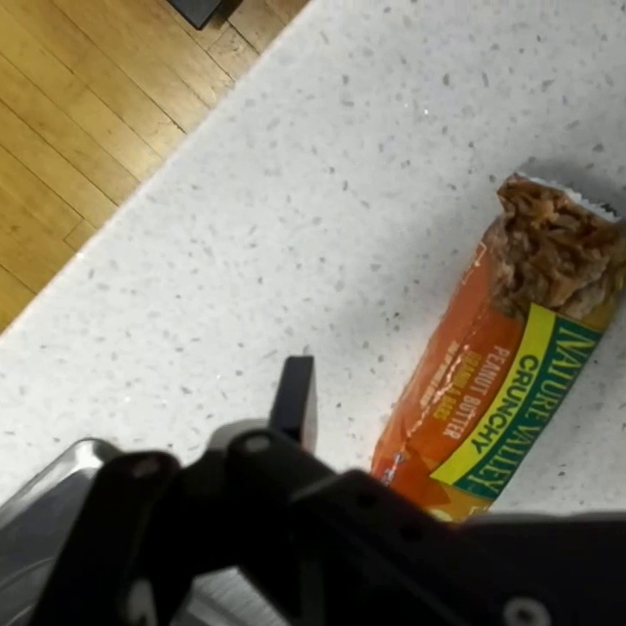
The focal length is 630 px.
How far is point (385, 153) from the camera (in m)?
0.186
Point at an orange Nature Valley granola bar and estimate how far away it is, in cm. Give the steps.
Location: (533, 303)
Opposite edges: (450, 303), (568, 388)
Size in pixels = √((568 - 450)² + (388 - 303)²) = 145 px
Actual size ≈ 4.3 cm
Distance = focal length × actual size / size in pixels = 630 × 4.3 / 145 = 18.7 cm
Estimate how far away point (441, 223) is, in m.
0.194
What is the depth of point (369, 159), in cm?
18.7
